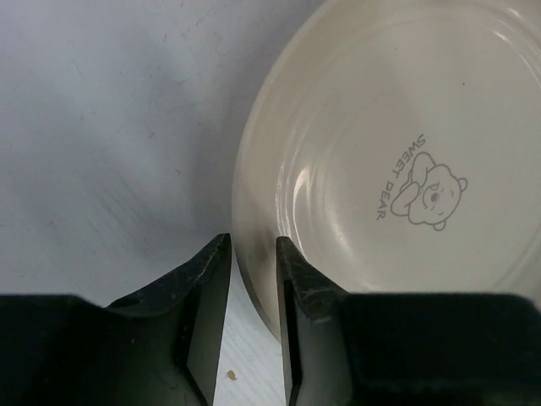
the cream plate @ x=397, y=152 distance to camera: 159 millimetres
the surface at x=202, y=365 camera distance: 89 millimetres
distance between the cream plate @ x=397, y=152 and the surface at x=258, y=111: 71 millimetres
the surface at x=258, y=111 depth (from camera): 139 millimetres
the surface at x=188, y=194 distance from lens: 148 millimetres
